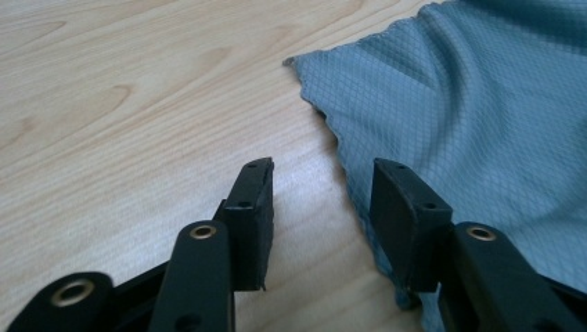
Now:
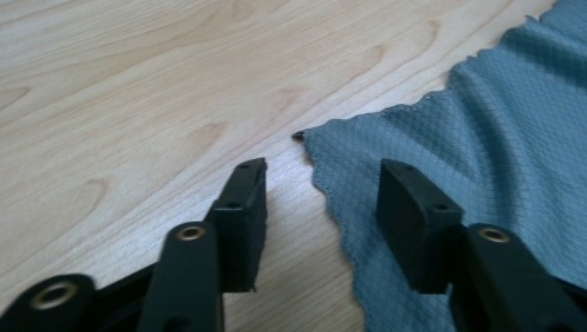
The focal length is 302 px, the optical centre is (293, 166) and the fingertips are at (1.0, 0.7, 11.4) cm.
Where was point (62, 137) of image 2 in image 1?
[94, 56]
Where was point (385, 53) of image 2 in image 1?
[364, 3]
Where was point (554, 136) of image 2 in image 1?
[501, 60]
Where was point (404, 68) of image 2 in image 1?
[380, 13]
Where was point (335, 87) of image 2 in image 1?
[323, 25]
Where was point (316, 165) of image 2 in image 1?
[303, 84]
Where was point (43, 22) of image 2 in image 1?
out of view
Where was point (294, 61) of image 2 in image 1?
[289, 7]
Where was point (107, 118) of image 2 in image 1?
[132, 43]
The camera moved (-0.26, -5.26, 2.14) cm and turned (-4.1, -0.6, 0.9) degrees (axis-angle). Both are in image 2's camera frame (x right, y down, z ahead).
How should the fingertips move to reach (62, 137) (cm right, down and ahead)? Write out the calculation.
Same point in image 1: (94, 56)
Lens distortion: small
Without the rotation = (94, 56) rotated by (4.1, 0.6, -0.9) degrees = (91, 35)
Shift in y = 35 - 137 = -102 px
Pixels from centre = 35 - 166 = -131 px
Depth = (focal length * move down - pixels from centre * move ahead) / shift = (302 * (-5.26) - (-131) * 2.14) / (-102) = (-1588.52 - (-280.34)) / (-102) = -1308.18 / (-102) = 12.8 cm
Right of the camera = (x - centre x) * depth / focal length = (62 - 293) * 12.8 / 302 = -9.8 cm
Down from the camera = (y - centre y) * depth / focal length = (137 - 166) * 12.8 / 302 = -1.2 cm
Offset = (right, down, depth) - fingertips = (-9.8, -1.2, 12.8) - (1.0, 0.7, 11.4) = (-10.8, -1.9, 1.4) cm
Between the fingers? no
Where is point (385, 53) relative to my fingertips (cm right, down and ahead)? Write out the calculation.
Same point in image 1: (364, 3)
Lens distortion: small
Without the rotation = (364, 3) rotated by (4.1, 0.6, -0.9) degrees = (368, -28)
Shift in y = -28 - 53 = -81 px
Pixels from centre = -28 - 166 = -194 px
Depth = (focal length * move down - pixels from centre * move ahead) / shift = (302 * (-5.26) - (-194) * 2.14) / (-81) = (-1588.52 - (-415.16)) / (-81) = -1173.36 / (-81) = 14.5 cm
Right of the camera = (x - centre x) * depth / focal length = (385 - 293) * 14.5 / 302 = 4.4 cm
Down from the camera = (y - centre y) * depth / focal length = (53 - 166) * 14.5 / 302 = -5.4 cm
Offset = (right, down, depth) - fingertips = (4.4, -5.4, 14.5) - (1.0, 0.7, 11.4) = (3.4, -6.1, 3.1) cm
Between the fingers? no
